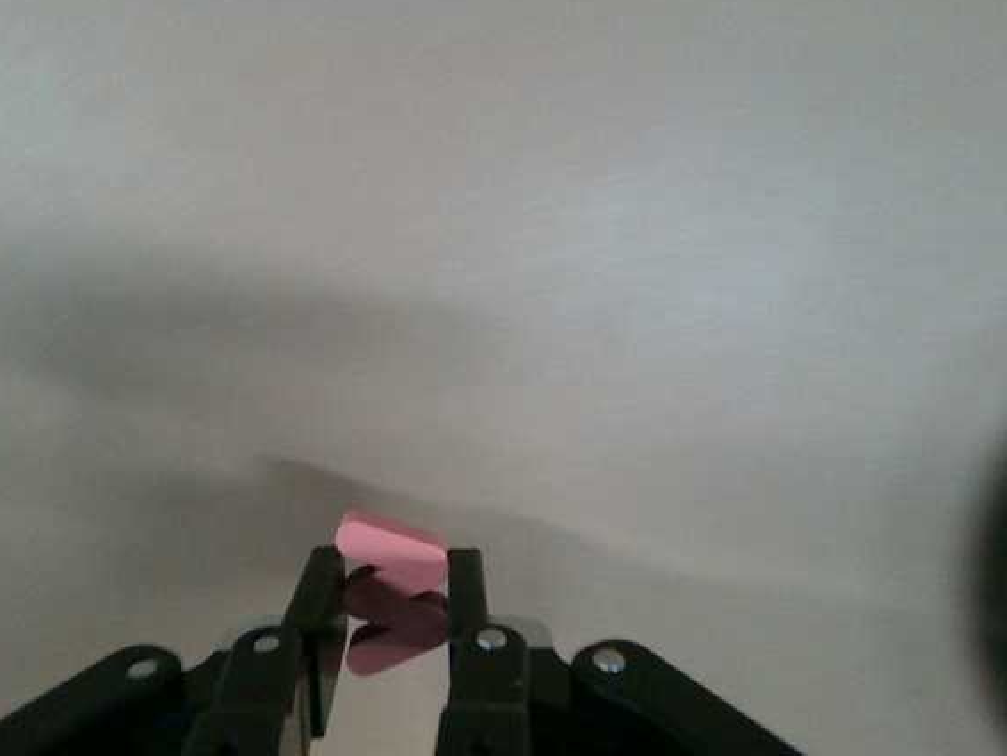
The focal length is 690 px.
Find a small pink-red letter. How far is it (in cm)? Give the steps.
Pixel: (390, 539)
Endpoints: (393, 520), (393, 666)
Apparent span = 666 - 520 = 146 px
Actual span ~ 3.3 cm
Distance from the camera = focal length * actual span / apparent span = 690 * 3.3 / 146 = 15.6 cm
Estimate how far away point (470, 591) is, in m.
0.137
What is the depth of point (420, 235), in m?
0.206
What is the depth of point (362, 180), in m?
0.204
